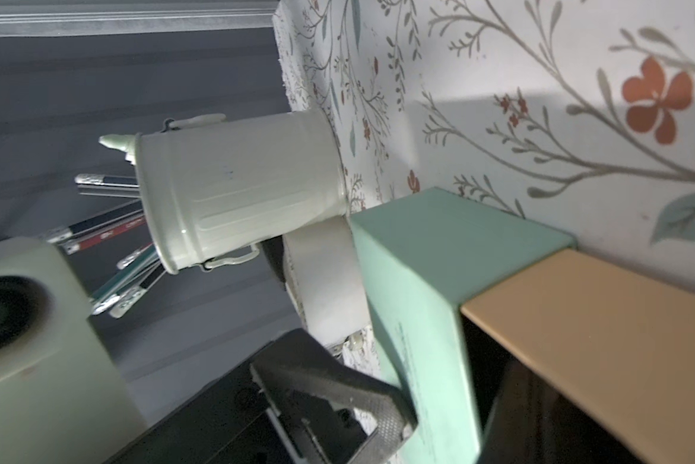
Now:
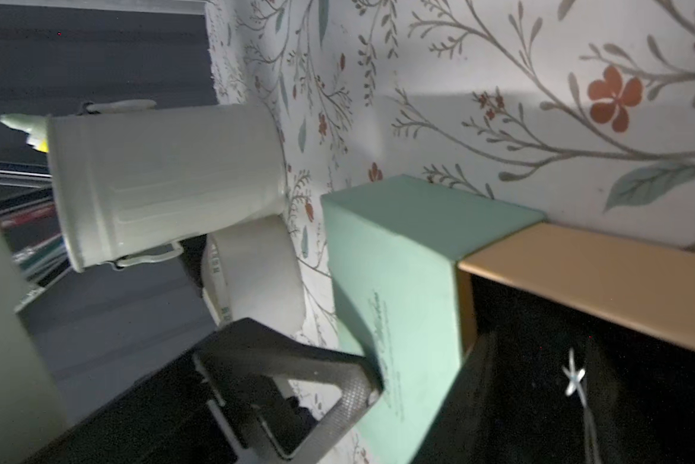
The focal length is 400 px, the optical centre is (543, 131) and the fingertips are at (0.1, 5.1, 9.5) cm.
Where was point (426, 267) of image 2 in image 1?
[433, 307]
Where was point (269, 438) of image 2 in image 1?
[319, 453]
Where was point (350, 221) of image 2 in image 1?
[370, 245]
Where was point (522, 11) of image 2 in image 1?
out of view
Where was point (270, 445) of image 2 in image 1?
[320, 459]
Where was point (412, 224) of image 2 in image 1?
[423, 255]
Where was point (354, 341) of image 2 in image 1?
[390, 367]
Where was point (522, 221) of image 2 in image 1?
[546, 248]
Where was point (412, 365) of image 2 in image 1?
[435, 407]
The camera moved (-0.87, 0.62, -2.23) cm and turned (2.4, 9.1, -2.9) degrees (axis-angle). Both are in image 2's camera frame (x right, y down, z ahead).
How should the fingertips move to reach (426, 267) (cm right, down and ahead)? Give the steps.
Same point in image 1: (433, 307)
Lens distortion: small
With the camera's turn undone = (433, 307) rotated by (-2.4, -9.1, 2.9) degrees = (348, 331)
Disparity in x = 348 - 426 = -78 px
Pixels from centre = 348 - 543 = -195 px
Depth = (focal length * move right - pixels from centre * move ahead) / disparity = (400 * (-0.87) - (-195) * (-2.23)) / (-78) = (-348 - 434.85) / (-78) = -782.85 / (-78) = 10.0 cm
Right of the camera: about -2.9 cm
Down from the camera: about 3.2 cm
Offset = (right, down, depth) - fingertips = (-2.9, 3.2, 10.0) - (0.1, 5.1, 9.5) = (-3.0, -1.9, 0.5) cm
Between the fingers? maybe
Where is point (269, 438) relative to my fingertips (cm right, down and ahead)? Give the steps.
Same point in image 1: (319, 453)
Lens distortion: small
With the camera's turn undone = (319, 453) rotated by (-2.4, -9.1, 2.9) degrees = (195, 507)
Disparity in x = 195 - 269 = -74 px
Pixels from centre = 195 - 543 = -348 px
Depth = (focal length * move right - pixels from centre * move ahead) / disparity = (400 * (-0.87) - (-348) * (-2.23)) / (-74) = (-348 - 776.04) / (-74) = -1124.04 / (-74) = 15.2 cm
Right of the camera: about -10.4 cm
Down from the camera: about 10.9 cm
Offset = (right, down, depth) - fingertips = (-10.4, 10.9, 15.2) - (0.1, 5.1, 9.5) = (-10.5, 5.8, 5.7) cm
Between the fingers? no
